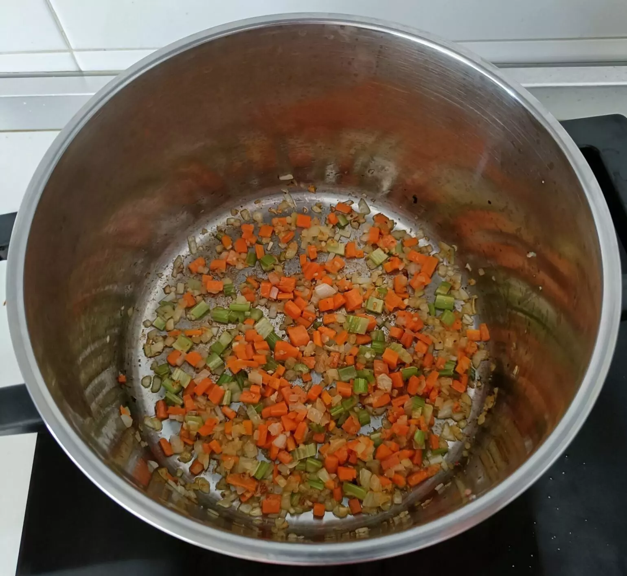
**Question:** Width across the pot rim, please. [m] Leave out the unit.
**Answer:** 0.214

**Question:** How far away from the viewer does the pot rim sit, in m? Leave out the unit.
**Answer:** 0.264

